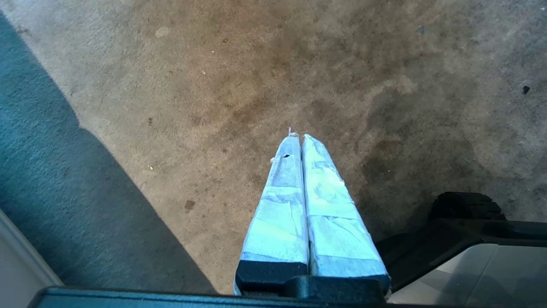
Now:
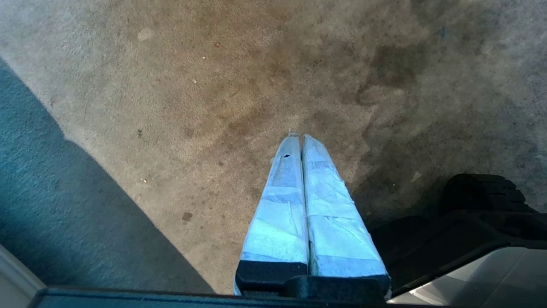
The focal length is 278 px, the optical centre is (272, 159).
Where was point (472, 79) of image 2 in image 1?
[452, 70]
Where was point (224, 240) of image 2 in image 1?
[225, 230]
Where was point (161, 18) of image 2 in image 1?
[177, 18]
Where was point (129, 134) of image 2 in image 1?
[140, 122]
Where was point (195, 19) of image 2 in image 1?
[207, 19]
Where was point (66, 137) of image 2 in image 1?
[80, 125]
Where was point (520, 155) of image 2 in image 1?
[504, 142]
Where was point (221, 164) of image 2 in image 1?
[225, 151]
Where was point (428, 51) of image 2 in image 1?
[411, 46]
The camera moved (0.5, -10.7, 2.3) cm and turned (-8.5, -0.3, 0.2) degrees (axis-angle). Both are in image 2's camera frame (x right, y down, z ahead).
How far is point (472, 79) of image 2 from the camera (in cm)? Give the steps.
In image 1: (452, 70)
Lens distortion: small
Corrected for the turn = (452, 70) rotated by (8.5, 0.3, -0.2) degrees = (465, 21)
Parallax in y = 21 - 79 = -58 px
Pixels from centre = 21 - 159 = -138 px
Depth = (focal length * move down - pixels from centre * move ahead) / parallax = (278 * (-10.7) - (-138) * 2.3) / (-58) = (-2974.6 - (-317.4)) / (-58) = -2657.2 / (-58) = 45.8 cm
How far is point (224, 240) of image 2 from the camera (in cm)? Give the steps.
In image 1: (225, 230)
Lens distortion: small
Corrected for the turn = (225, 230) rotated by (8.5, 0.3, -0.2) degrees = (228, 187)
Parallax in y = 187 - 240 = -53 px
Pixels from centre = 187 - 159 = 28 px
Depth = (focal length * move down - pixels from centre * move ahead) / parallax = (278 * (-10.7) - 28 * 2.3) / (-53) = (-2974.6 - 64.4) / (-53) = -3039 / (-53) = 57.3 cm
